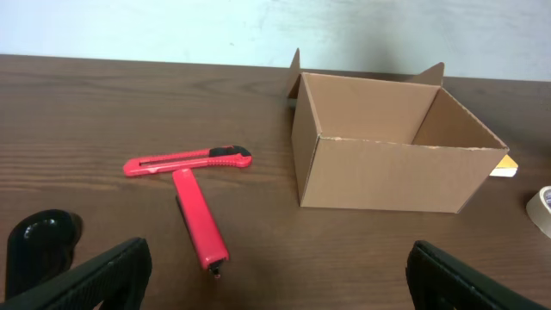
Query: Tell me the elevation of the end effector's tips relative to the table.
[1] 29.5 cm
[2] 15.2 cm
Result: [2] 15.2 cm
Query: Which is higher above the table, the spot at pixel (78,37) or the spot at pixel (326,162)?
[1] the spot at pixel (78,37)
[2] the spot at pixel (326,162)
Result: [2] the spot at pixel (326,162)
